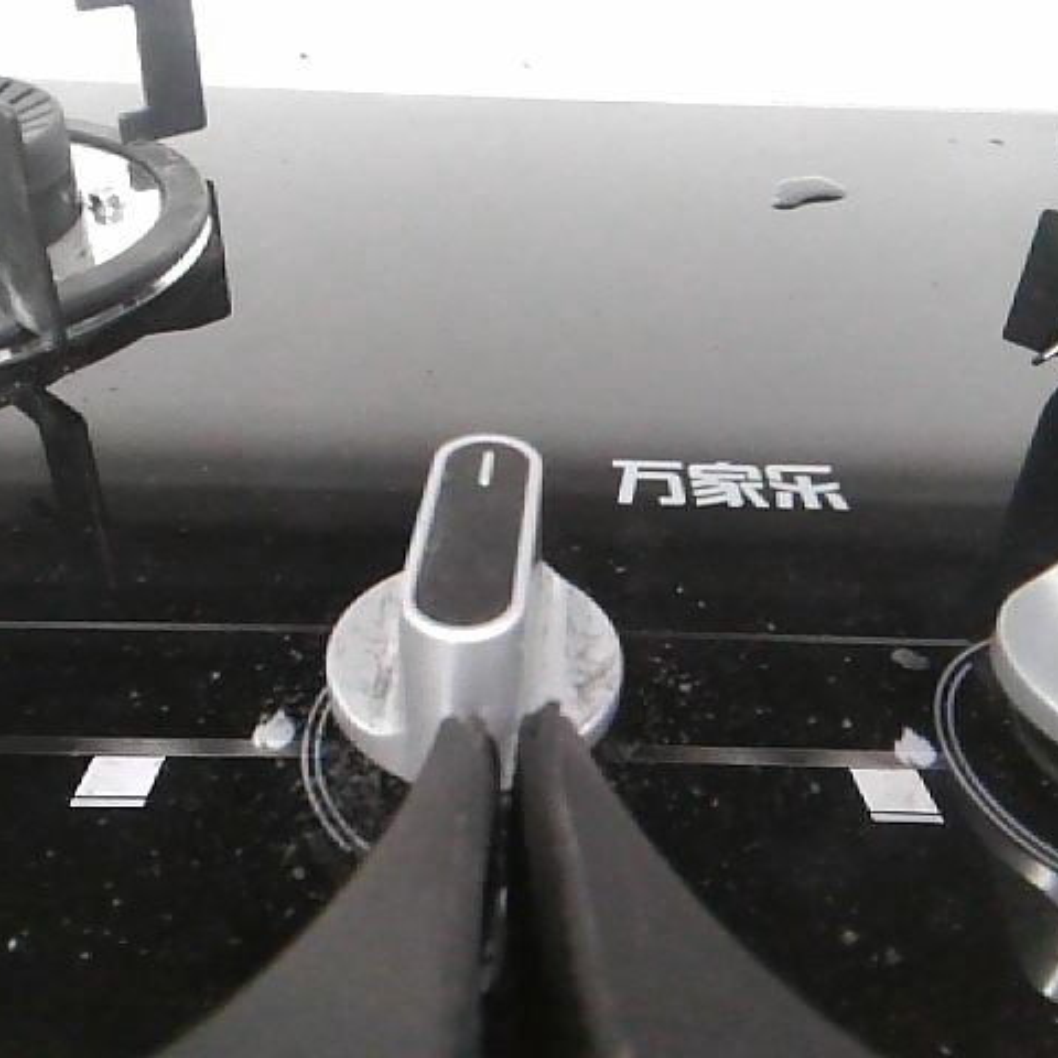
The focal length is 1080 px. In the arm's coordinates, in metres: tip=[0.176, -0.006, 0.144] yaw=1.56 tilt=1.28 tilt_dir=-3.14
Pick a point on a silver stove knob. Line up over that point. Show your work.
Silver stove knob: pixel (474, 618)
Going straight down, the gripper lands at: (499, 980)
Offset right in the image ≈ -0.003 m
Offset up in the image ≈ 0.021 m
Image right, in the arm's axes = (cos(yaw), sin(yaw)) = (cos(1.56), sin(1.56)) = (0.011, 1.000)
Image up, in the arm's axes = (-sin(yaw), cos(yaw)) = (-1.000, 0.011)
Move = offset right · image right + offset up · image up = -0.003 · (0.011, 1.000) + 0.021 · (-1.000, 0.011) = (-0.021, -0.003) m
New position = tip + move = (0.176, -0.006) + (-0.021, -0.003) = (0.155, -0.009) m
Distance to move = √((-0.021)² + (-0.003)²) = 0.021 m
Already lined up (within 0.02 m)? 0.021 ≥ 0.02, so no
